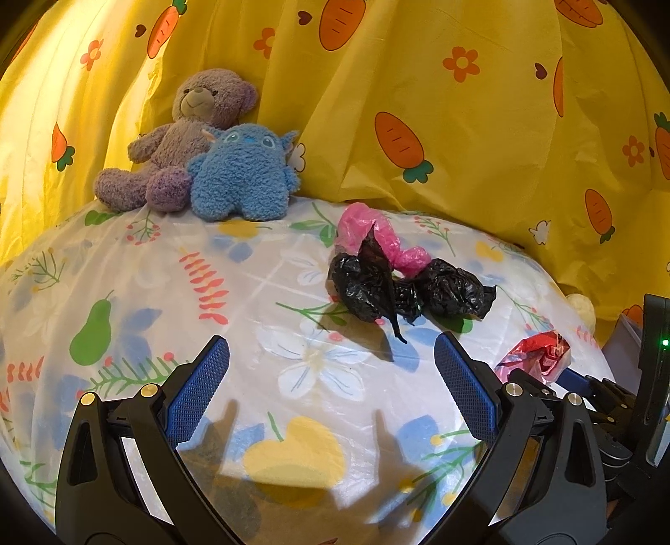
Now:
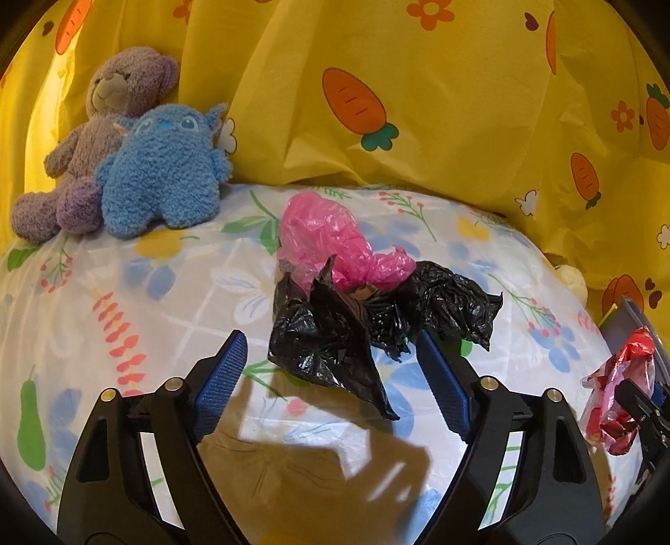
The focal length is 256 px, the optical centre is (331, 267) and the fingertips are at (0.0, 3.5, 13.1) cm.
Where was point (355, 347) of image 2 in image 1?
[382, 287]
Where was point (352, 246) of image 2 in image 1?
[387, 238]
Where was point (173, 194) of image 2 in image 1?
[254, 193]
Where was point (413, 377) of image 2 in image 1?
[421, 335]
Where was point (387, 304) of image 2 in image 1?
[407, 283]
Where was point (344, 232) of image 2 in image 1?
[383, 231]
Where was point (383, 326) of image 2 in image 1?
[403, 299]
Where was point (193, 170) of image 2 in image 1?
[271, 178]
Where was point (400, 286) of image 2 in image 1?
[418, 275]
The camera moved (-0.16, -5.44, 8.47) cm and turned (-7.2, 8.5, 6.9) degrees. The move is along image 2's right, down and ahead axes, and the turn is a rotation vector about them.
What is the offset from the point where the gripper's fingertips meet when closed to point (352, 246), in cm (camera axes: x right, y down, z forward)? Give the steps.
Match in image 1: (387, 238)
Lens distortion: small
Corrected for the turn = (387, 238) rotated by (7.2, -8.5, -6.9) degrees = (343, 201)
Disparity in y = 201 − 246 = -45 px
Pixels from centre = 201 − 267 = -66 px
Depth = (focal length × move down − pixels from centre × move ahead) ÷ disparity = (256 × (-5.44) − (-66) × 8.47) ÷ (-45) = (-1392.64 − (-559.02)) ÷ (-45) = -833.62 ÷ (-45) = 18.5 cm
Right of the camera = (x − centre x) × depth ÷ focal length = (352 − 331) × 18.5 ÷ 256 = 1.5 cm
Down from the camera = (y − centre y) × depth ÷ focal length = (246 − 267) × 18.5 ÷ 256 = -1.5 cm
Offset = (right, down, depth) − fingertips = (1.5, -1.5, 18.5) − (0.0, 3.5, 13.1) = (1.5, -5.0, 5.4) cm
Is that point where the fingertips would close? no
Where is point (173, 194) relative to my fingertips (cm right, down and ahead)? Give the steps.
Match in image 1: (254, 193)
Lens distortion: too large to triangulate
Depth by eye ≈ 25.5 cm
Right of the camera ≈ -19.1 cm
Down from the camera ≈ -8.8 cm
Offset = (right, down, depth) − fingertips = (-19.1, -8.8, 25.5) − (0.0, 3.5, 13.1) = (-19.1, -12.3, 12.4) cm
Is that point where the fingertips would close? no
